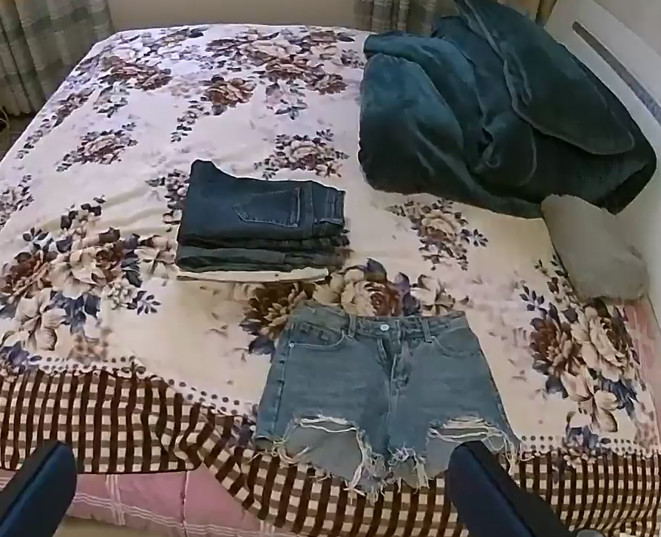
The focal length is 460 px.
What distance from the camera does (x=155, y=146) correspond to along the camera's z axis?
1171 mm

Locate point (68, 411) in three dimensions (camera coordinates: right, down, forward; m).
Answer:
(-0.463, 0.252, 0.682)

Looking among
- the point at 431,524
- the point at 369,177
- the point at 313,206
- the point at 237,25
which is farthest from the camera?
the point at 237,25

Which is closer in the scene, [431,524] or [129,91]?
[431,524]

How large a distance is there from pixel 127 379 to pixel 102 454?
0.479 ft

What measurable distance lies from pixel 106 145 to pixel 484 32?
3.825 ft

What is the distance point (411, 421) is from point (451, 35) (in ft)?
4.036

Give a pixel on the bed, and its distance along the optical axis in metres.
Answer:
[79,194], 1.034 metres

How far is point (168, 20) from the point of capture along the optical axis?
6.226 feet

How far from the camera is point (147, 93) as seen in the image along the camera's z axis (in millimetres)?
1351

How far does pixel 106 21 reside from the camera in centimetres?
181.9

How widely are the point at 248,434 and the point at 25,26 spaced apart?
2288 mm

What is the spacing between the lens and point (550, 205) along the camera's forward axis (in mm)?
1104

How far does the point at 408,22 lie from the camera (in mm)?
1829

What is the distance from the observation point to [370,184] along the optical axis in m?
1.135

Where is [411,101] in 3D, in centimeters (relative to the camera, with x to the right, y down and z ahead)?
(21.2, -41.8, 107.8)

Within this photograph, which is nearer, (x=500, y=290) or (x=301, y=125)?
(x=500, y=290)

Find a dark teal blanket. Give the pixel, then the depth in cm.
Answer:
[492,120], 105.1 cm

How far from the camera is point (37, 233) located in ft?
3.095
